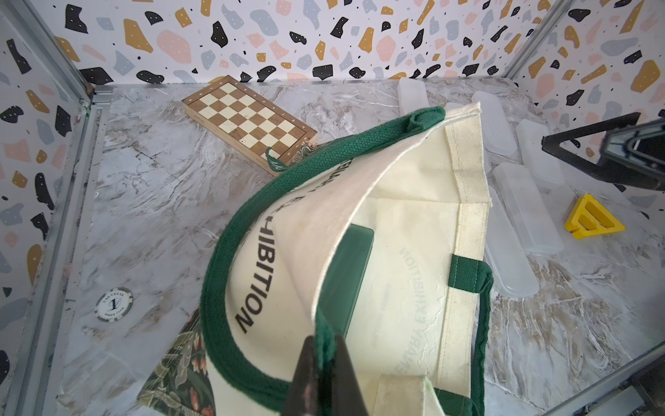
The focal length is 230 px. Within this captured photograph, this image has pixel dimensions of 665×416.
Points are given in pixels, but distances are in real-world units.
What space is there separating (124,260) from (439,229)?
42.9cm

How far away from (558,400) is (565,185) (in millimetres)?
466

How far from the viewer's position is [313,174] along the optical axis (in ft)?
0.551

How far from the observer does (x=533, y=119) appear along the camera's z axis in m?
0.689

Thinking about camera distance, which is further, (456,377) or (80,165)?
(80,165)

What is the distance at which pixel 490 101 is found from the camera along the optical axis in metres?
0.685

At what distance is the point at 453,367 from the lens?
0.880ft

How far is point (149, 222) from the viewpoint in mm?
355

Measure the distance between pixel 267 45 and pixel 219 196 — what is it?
358mm

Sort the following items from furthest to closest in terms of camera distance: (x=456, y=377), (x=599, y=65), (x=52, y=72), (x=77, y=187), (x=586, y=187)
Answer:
1. (x=599, y=65)
2. (x=586, y=187)
3. (x=52, y=72)
4. (x=77, y=187)
5. (x=456, y=377)

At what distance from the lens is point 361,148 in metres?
0.166

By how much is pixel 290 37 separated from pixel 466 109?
49.8 cm

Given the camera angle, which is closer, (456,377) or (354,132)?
(456,377)

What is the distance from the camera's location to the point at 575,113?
2.230 feet

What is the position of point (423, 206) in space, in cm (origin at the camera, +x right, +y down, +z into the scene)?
(12.1, -1.2, 29.7)

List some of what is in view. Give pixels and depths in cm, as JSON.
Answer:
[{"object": "poker chip", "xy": [114, 304], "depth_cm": 29.9}]

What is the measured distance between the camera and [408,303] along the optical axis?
0.304 m

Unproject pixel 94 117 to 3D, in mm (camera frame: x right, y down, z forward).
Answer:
(-433, -173, 432)
